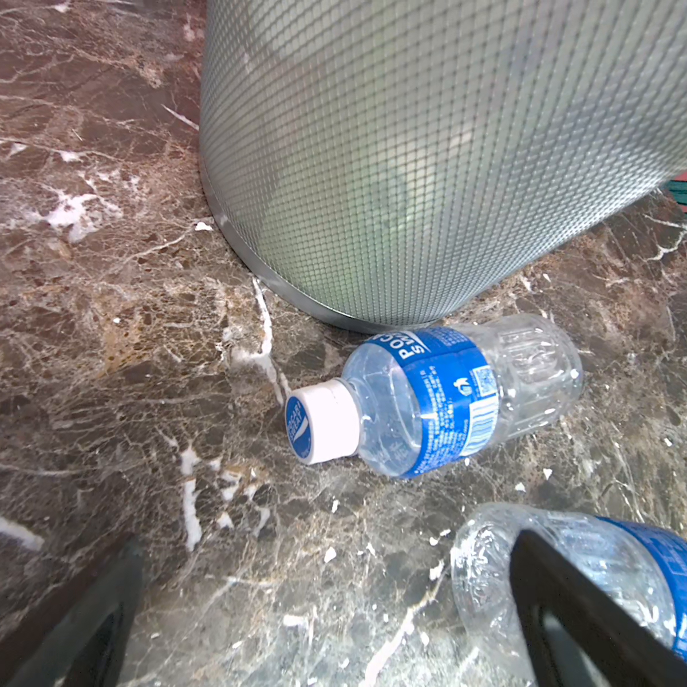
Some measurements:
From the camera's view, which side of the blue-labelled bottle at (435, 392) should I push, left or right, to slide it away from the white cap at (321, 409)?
left

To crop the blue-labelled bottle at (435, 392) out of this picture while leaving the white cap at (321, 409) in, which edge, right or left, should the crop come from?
right

